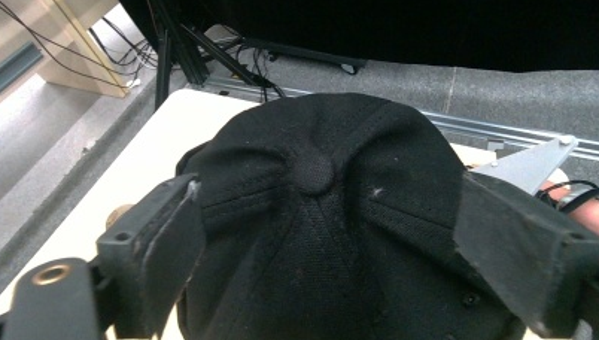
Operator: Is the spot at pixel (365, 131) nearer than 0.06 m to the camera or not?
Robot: no
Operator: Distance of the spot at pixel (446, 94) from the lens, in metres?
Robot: roughly 1.302 m
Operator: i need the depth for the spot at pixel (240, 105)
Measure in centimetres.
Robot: roughly 52.9 cm
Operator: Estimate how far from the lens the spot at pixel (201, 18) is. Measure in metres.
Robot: roughly 1.446 m
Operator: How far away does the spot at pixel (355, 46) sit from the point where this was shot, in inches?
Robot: roughly 51.0 in
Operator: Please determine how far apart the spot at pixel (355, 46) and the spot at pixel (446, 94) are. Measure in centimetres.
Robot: roughly 41.2 cm
